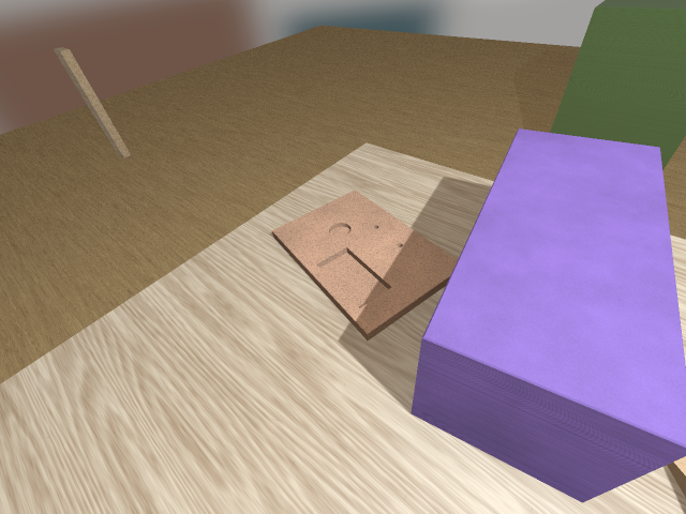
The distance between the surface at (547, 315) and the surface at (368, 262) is 7 in.
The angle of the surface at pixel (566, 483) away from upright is 0°.
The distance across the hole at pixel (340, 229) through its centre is 1 in.
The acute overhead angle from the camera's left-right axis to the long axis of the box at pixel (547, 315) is 60°.
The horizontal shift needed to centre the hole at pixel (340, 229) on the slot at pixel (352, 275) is 3 in.
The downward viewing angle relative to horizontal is 45°.
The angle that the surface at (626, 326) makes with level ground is 0°.
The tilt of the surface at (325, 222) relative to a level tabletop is 1°.
